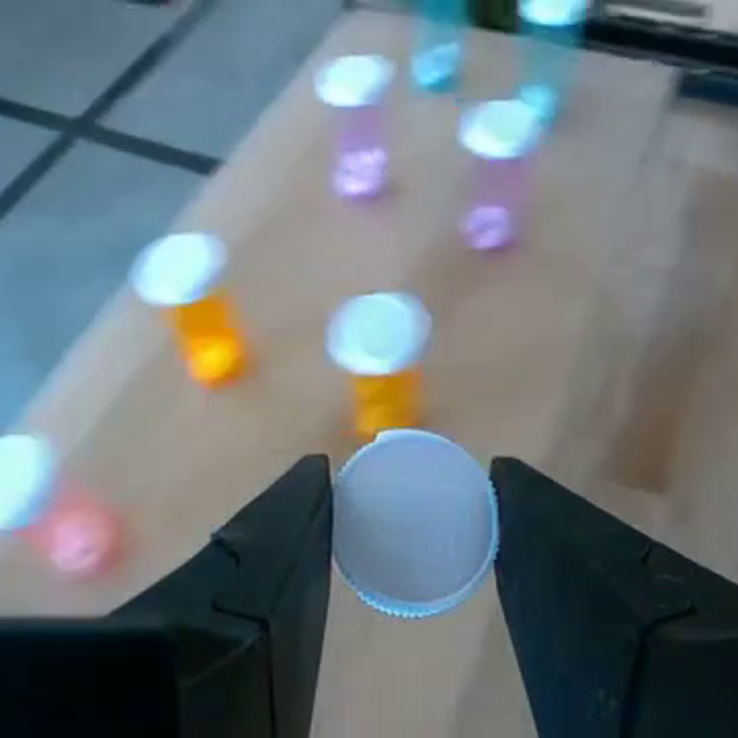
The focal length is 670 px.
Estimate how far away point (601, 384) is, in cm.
42.4
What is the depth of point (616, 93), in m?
0.347
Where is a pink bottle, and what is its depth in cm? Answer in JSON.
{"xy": [9, 495], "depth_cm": 17.8}
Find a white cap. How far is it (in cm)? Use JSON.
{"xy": [413, 488], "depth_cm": 10.2}
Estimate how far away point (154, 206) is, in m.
1.780
